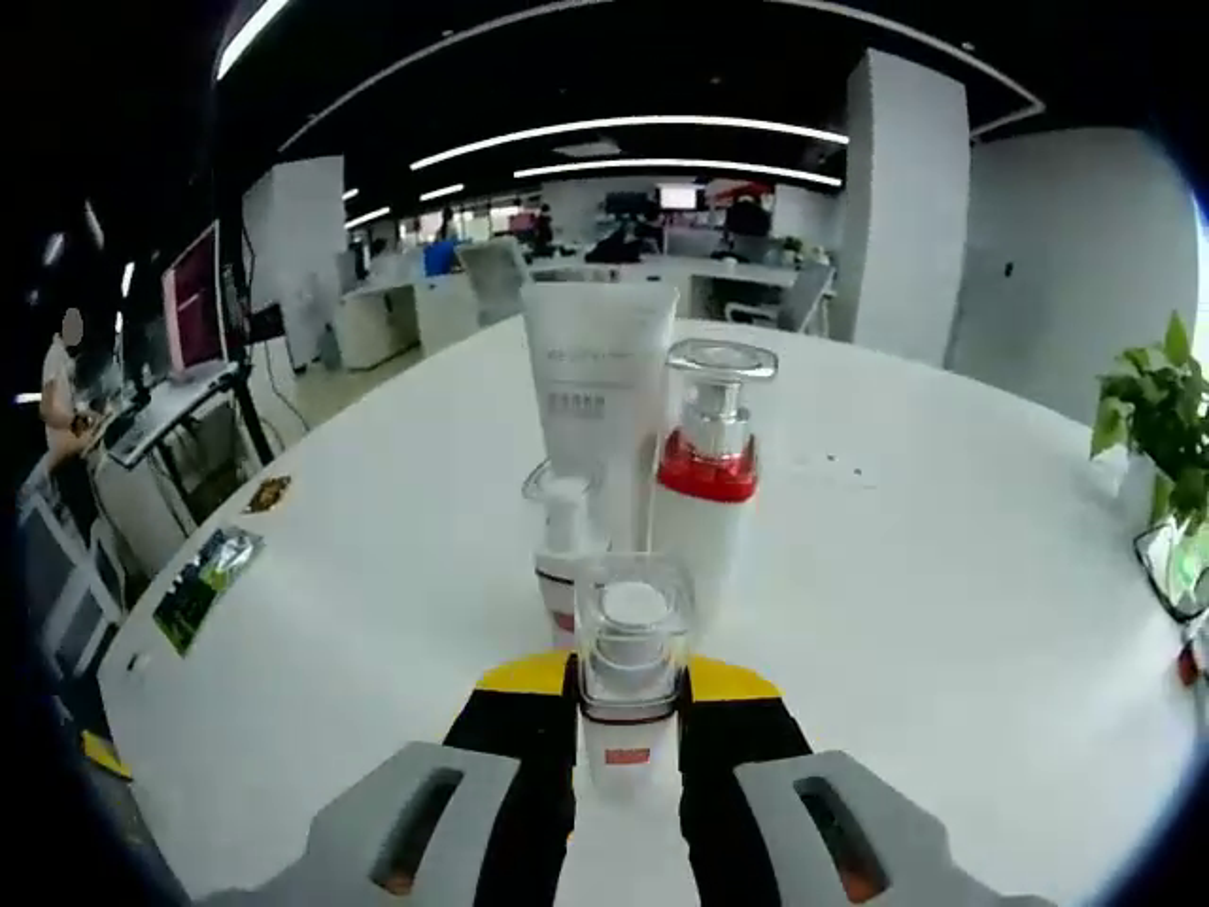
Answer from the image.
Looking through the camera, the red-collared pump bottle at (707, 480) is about 0.14 m away.
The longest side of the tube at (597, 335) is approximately 0.09 m.
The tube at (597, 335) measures 0.05 m across.
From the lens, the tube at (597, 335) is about 0.14 m away.
